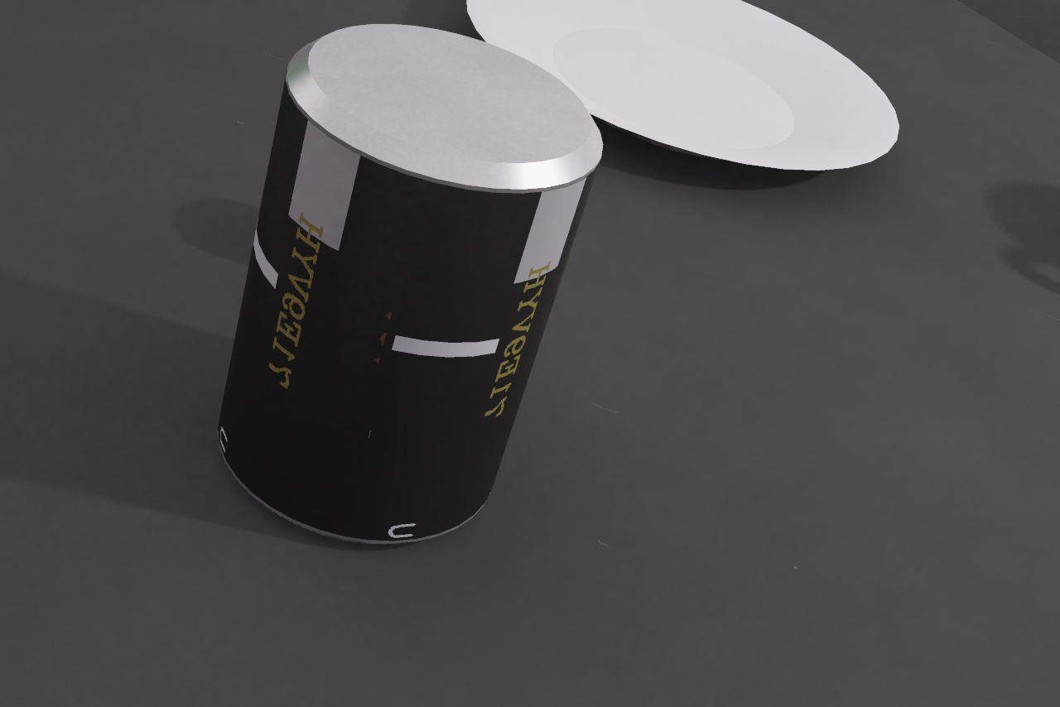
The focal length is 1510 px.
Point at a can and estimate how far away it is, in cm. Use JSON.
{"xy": [401, 278], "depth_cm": 32.7}
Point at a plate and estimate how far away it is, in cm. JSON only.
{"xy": [702, 78], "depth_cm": 68.2}
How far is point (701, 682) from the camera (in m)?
0.37
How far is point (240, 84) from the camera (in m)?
0.56
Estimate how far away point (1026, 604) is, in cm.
42.8
